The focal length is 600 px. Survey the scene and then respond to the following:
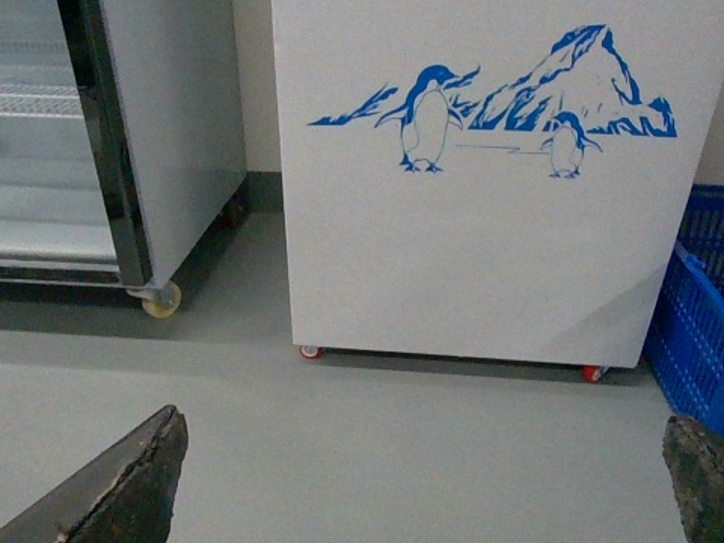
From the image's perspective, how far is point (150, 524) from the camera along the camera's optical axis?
3.36 inches

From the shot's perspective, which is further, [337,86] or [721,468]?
[337,86]

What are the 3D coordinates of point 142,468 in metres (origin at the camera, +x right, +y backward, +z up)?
(-0.030, -0.082, -0.027)

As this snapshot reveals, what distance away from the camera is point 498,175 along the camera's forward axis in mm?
737

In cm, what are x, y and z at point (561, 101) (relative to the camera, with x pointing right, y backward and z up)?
(22.8, -69.2, 19.3)

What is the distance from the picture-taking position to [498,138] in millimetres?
717

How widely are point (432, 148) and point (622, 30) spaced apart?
0.781 feet

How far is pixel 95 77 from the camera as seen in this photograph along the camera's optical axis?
75.6 cm

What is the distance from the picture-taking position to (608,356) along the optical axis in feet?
2.790

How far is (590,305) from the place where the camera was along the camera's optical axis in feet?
2.664

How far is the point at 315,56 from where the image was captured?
27.77 inches

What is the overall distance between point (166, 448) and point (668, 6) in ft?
2.370

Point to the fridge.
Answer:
(492,237)

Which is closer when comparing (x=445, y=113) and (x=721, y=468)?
(x=721, y=468)

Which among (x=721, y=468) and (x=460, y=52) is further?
(x=460, y=52)

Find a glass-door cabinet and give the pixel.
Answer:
[9, 103]

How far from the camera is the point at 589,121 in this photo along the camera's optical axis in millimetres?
698

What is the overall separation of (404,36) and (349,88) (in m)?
0.084

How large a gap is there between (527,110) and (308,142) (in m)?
0.261
